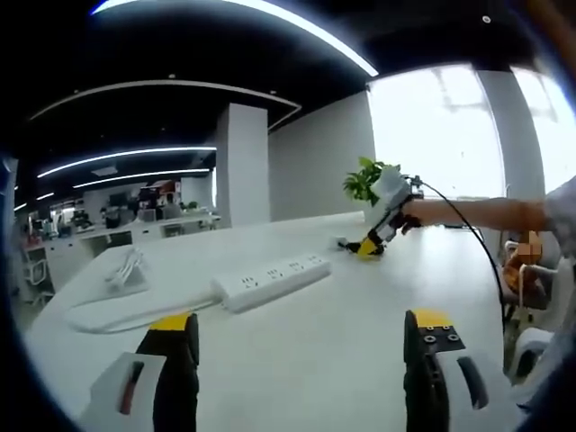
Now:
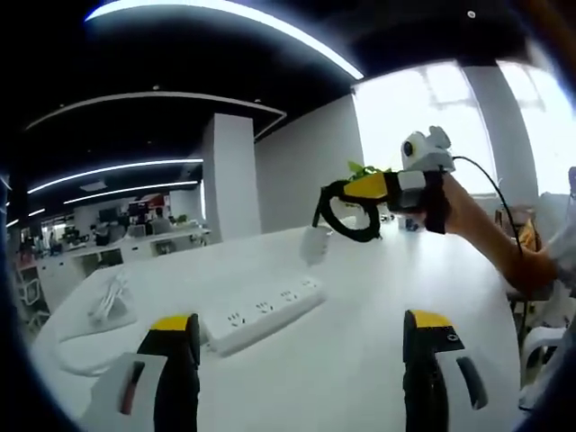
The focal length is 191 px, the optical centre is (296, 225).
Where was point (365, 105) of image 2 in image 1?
[380, 102]
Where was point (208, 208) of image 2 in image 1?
[219, 196]
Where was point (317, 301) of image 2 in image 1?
[323, 272]
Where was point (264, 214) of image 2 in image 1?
[274, 204]
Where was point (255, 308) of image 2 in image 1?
[266, 274]
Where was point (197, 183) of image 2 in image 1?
[209, 170]
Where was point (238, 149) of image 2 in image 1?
[252, 139]
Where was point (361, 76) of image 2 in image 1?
[376, 73]
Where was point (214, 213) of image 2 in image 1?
[225, 201]
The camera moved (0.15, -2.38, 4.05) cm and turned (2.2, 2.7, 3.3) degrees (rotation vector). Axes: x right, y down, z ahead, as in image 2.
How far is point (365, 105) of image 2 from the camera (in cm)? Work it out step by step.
Match in image 1: (380, 102)
Lens distortion: too large to triangulate
Depth ≈ 212.3 cm
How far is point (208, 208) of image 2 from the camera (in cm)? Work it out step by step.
Match in image 1: (219, 196)
Lens distortion: too large to triangulate
Depth ≈ 298.2 cm
